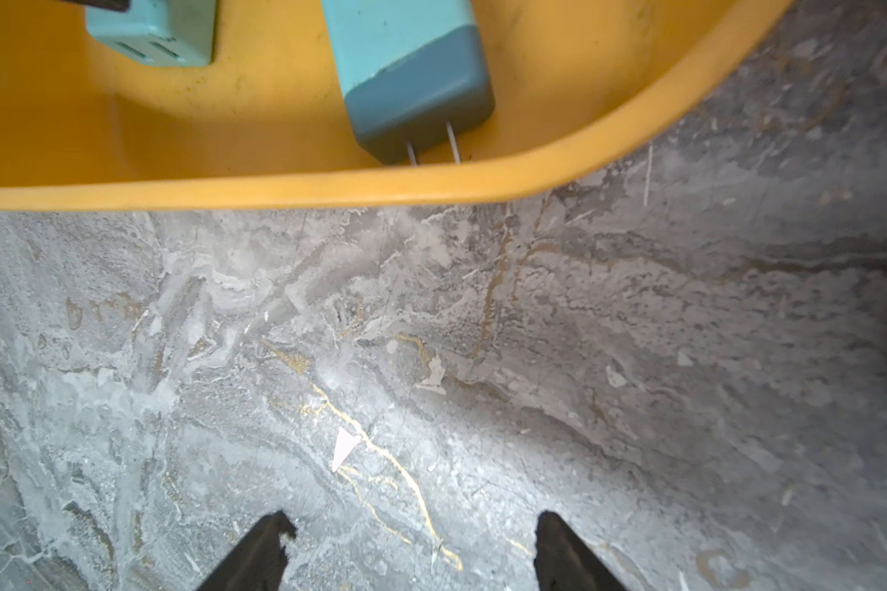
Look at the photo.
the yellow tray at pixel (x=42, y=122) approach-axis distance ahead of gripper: 11 cm
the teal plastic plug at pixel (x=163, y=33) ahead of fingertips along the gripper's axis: 10 cm
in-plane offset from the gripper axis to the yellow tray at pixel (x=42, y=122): 15 cm left and 9 cm up
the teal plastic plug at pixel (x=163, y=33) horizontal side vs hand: left
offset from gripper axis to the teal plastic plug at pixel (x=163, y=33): 9 cm left and 12 cm up
